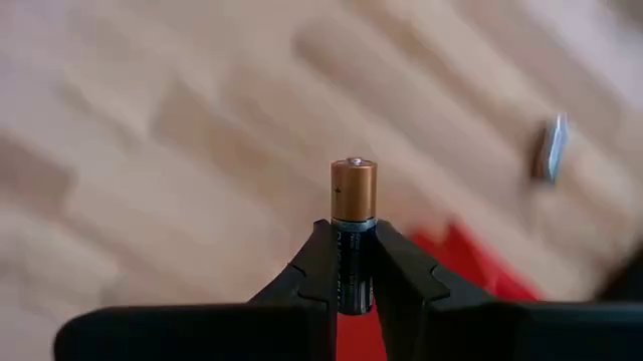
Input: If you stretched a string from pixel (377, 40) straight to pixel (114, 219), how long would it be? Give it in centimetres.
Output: 20.3
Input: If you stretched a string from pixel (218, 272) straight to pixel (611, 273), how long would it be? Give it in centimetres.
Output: 32.5
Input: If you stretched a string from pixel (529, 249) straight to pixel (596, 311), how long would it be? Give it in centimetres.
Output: 26.4
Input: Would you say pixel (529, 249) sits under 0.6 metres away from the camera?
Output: yes
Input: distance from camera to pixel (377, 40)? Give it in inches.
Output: 8.0
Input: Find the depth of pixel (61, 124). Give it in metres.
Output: 0.191
